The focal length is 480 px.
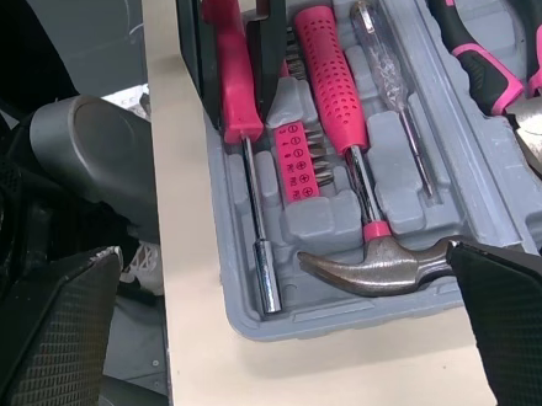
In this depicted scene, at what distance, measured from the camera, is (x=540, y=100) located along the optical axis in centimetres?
23.3

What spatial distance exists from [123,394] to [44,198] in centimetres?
14.3

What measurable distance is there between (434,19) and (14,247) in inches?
10.79

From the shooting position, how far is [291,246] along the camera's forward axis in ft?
0.742

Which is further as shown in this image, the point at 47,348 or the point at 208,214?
the point at 208,214

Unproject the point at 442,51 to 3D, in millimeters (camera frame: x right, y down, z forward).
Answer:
(89, -79, 257)

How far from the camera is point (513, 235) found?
21.0cm

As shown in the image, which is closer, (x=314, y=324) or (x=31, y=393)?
(x=31, y=393)

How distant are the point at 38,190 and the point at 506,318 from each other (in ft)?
1.015

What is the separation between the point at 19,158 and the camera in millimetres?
361

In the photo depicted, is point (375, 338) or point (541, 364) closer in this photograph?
point (541, 364)

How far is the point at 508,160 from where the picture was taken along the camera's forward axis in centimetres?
22.4

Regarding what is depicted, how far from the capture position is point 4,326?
0.063 meters

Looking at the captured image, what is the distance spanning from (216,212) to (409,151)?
0.321 ft

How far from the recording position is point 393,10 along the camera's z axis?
27.2cm

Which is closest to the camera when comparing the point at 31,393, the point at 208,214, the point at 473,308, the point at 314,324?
the point at 31,393

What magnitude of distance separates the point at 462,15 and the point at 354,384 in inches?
8.23

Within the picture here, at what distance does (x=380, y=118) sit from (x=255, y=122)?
62mm

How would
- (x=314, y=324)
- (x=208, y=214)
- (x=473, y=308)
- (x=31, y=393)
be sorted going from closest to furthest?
(x=31, y=393), (x=473, y=308), (x=314, y=324), (x=208, y=214)

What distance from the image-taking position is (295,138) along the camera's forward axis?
249 millimetres

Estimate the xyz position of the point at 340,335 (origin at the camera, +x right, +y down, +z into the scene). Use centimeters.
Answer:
(3.0, 5.7, 21.0)

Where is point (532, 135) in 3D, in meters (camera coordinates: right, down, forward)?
(0.119, -0.031, 0.227)

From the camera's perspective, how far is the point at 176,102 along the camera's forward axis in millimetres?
293
